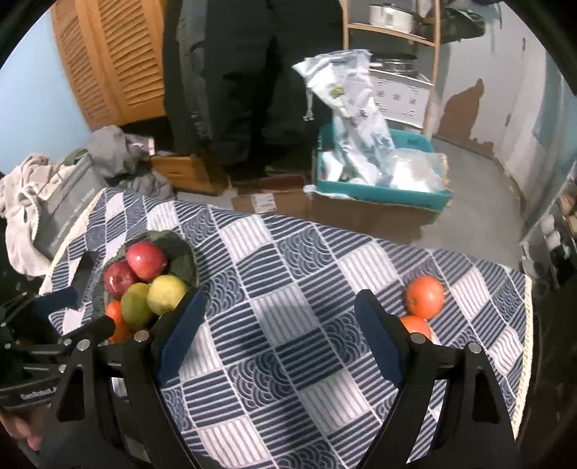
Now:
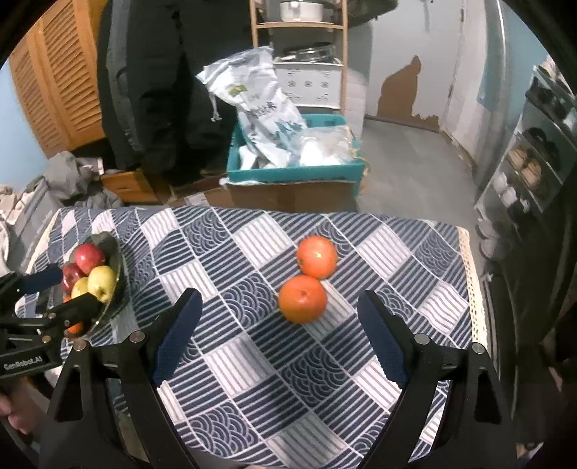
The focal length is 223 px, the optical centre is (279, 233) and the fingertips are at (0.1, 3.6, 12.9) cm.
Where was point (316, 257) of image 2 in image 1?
[429, 298]
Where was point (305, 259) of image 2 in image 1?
[419, 299]
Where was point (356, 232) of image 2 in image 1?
[452, 272]
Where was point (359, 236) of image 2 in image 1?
[454, 277]
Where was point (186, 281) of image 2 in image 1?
[283, 308]
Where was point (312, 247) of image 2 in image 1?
[427, 288]
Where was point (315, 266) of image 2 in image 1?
[427, 308]
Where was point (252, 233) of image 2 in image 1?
[359, 261]
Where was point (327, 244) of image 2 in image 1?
[439, 285]
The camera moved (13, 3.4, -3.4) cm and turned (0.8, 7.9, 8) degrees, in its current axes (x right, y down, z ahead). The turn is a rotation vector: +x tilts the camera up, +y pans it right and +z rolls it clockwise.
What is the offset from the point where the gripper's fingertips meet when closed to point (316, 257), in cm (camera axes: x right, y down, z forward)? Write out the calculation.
Match in image 1: (429, 298)
Lens distortion: too large to triangulate
Depth ~ 30.2 cm
Right of the camera ~ 5.2 cm
Down from the camera ~ 3.3 cm
From the fingertips = (right, down, depth) - fingertips = (5.2, 3.3, 30.2) - (0.1, 3.6, 12.9) = (5.1, -0.3, 17.3) cm
Is that point where the fingertips would close? no
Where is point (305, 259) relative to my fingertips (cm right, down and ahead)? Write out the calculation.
Match in image 1: (419, 299)
Lens distortion: too large to triangulate
Depth ~ 30.7 cm
Right of the camera = (x - centre x) * depth / focal length = (305 - 279) * 30.7 / 223 = 3.6 cm
Down from the camera = (y - centre y) * depth / focal length = (259 - 233) * 30.7 / 223 = 3.6 cm
From the fingertips = (right, down, depth) - fingertips = (3.6, 3.6, 30.7) - (0.1, 3.6, 12.9) = (3.5, 0.0, 17.8) cm
Is that point where the fingertips would close? no
